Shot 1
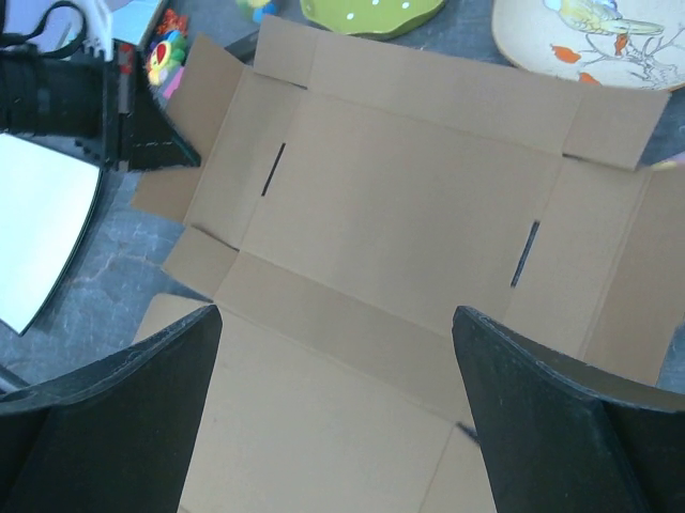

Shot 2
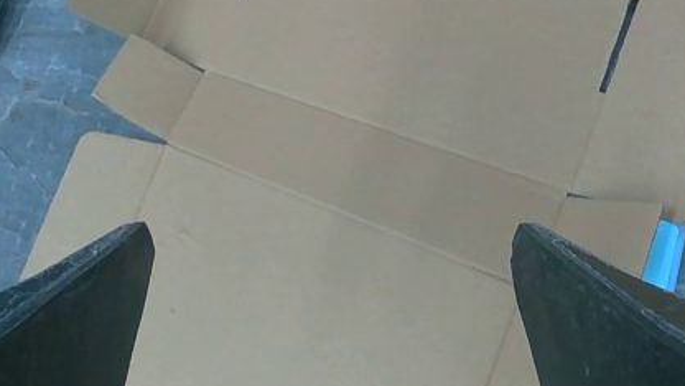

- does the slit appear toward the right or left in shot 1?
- right
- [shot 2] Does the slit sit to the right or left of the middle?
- right
